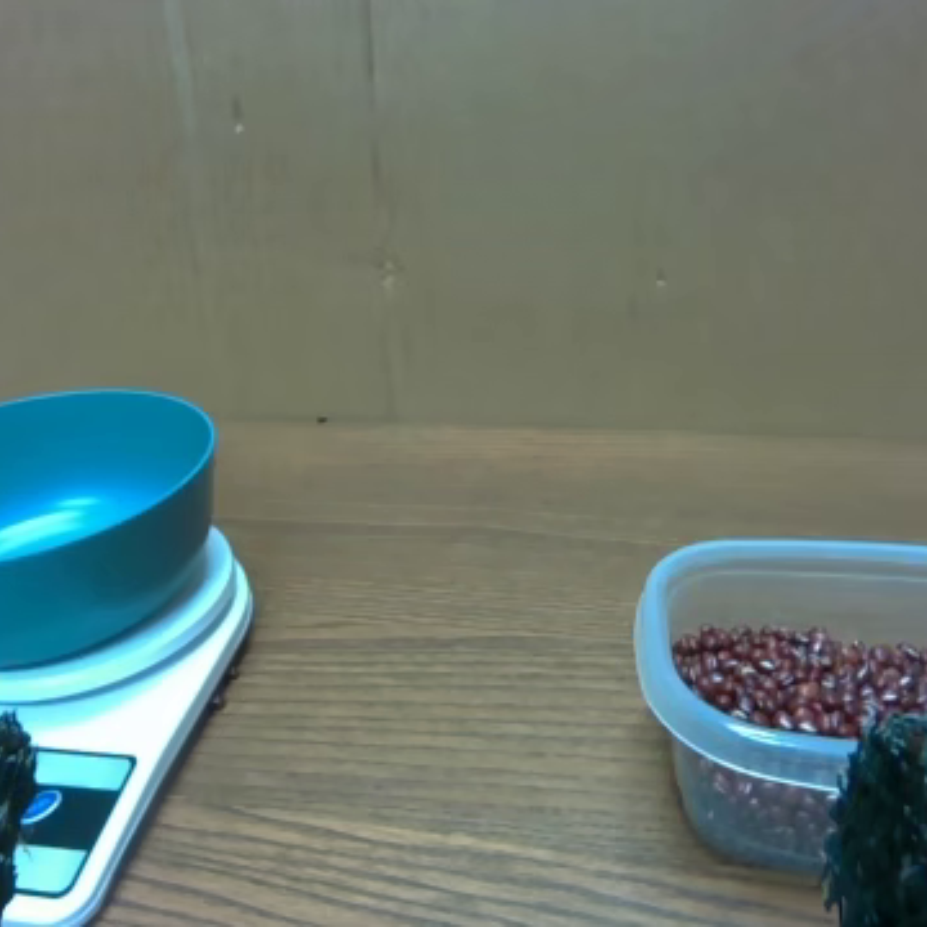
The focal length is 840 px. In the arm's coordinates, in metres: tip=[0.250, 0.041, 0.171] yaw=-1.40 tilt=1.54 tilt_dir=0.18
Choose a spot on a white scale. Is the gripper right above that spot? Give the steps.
White scale: at (109, 706)
Where the gripper would land: below the image
Gap right in the image ≈ -0.146 m
Gap up in the image ≈ 0.189 m
Image right, in the arm's axes = (cos(yaw), sin(yaw)) = (cos(-1.40), sin(-1.40)) = (0.170, -0.985)
Image up, in the arm's axes = (-sin(yaw), cos(yaw)) = (0.985, 0.170)
Move = gap right × image right + gap up × image up = -0.146 × (0.170, -0.985) + 0.189 × (0.985, 0.170) = (0.161, 0.176) m
New position = tip + move = (0.250, 0.041) + (0.161, 0.176) = (0.411, 0.217) m
Length of the move = √(0.161² + 0.176²) = 0.239 m
Lined up (within 0.02 m)? 0.239 ≥ 0.02, so no
